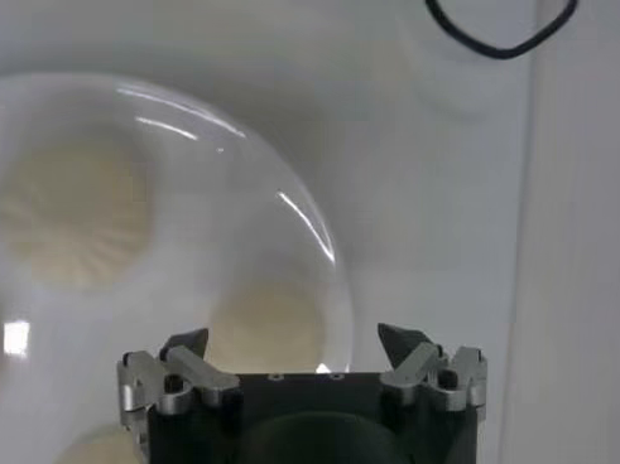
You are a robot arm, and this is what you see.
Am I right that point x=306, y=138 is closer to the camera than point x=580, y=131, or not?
Yes
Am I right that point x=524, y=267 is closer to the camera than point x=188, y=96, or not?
No
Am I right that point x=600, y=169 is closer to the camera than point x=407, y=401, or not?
No
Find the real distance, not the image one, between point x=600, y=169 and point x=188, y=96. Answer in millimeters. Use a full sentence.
distance from point x=600, y=169 to point x=188, y=96 is roughly 349mm
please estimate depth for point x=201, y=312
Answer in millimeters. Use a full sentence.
The distance from the camera to point x=201, y=312 is 261mm.
